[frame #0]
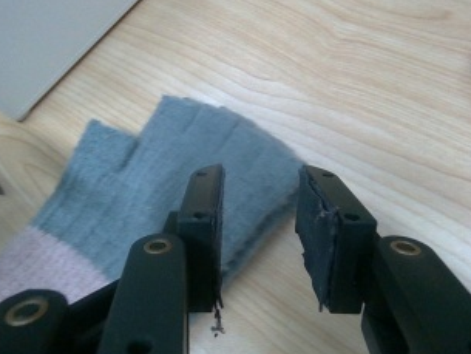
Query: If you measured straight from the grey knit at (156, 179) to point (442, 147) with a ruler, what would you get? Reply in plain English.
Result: Around 148 mm, point to point.
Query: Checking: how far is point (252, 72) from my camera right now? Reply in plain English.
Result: Estimated at 211 mm.
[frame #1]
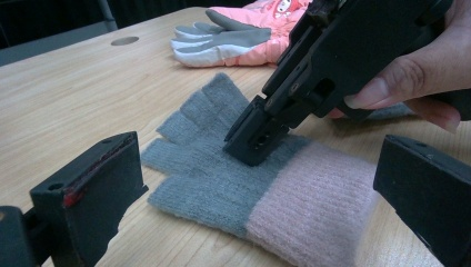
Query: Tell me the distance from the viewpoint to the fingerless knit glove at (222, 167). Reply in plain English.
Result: Looks like 157 mm.
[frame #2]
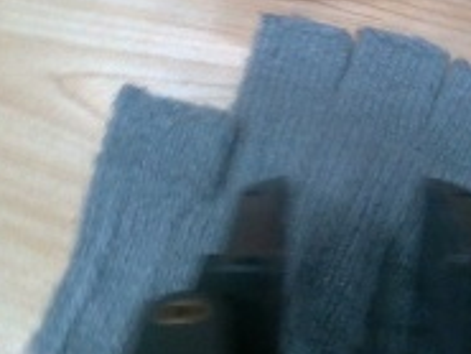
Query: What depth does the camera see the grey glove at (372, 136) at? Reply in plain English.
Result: Its depth is about 109 mm.
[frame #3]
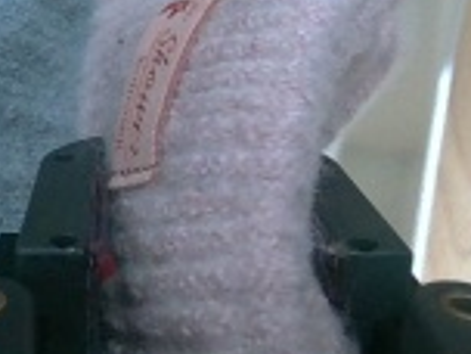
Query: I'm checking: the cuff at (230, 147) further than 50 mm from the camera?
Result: Yes.
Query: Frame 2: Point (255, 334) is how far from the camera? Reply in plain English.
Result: Maybe 74 mm.
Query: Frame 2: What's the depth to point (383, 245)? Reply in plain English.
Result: Point (383, 245) sits about 96 mm away.
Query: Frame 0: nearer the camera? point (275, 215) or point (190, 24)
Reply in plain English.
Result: Point (275, 215) sits closer.
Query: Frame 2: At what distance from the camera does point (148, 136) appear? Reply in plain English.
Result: Close to 123 mm.
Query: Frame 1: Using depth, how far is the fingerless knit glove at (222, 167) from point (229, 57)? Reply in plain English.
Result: About 176 mm.
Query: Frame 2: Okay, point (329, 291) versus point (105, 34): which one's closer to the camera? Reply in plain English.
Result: Looks like point (329, 291).
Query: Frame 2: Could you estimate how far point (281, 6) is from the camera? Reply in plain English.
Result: Roughly 160 mm from the viewpoint.
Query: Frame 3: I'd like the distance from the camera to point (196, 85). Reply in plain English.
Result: 93 mm or so.
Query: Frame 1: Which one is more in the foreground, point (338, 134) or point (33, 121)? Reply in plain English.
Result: Point (338, 134) is the nearer one.
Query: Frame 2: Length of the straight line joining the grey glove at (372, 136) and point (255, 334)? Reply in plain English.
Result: My estimate is 53 mm.
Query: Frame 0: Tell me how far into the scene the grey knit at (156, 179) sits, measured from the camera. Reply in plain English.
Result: The depth is 169 mm.
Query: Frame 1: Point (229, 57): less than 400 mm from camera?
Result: Yes.
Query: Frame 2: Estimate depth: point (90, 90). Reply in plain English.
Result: Looks like 161 mm.
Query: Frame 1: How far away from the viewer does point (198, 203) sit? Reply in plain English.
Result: 140 mm.
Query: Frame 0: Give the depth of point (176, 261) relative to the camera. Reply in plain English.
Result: I'd estimate 66 mm.
